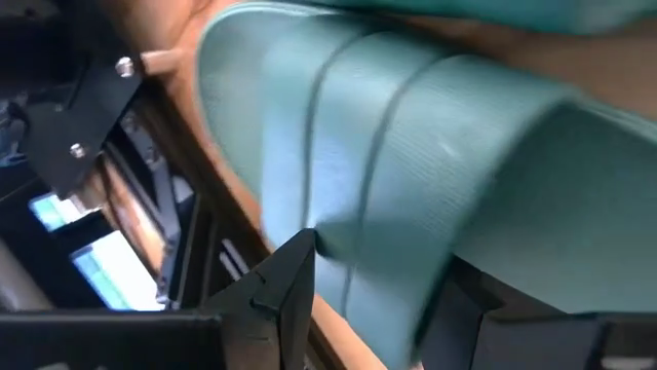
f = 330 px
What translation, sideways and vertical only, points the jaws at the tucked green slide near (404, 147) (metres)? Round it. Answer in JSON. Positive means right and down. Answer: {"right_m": 0.01, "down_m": -0.04}
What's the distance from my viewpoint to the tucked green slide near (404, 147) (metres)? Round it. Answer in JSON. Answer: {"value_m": 0.08}
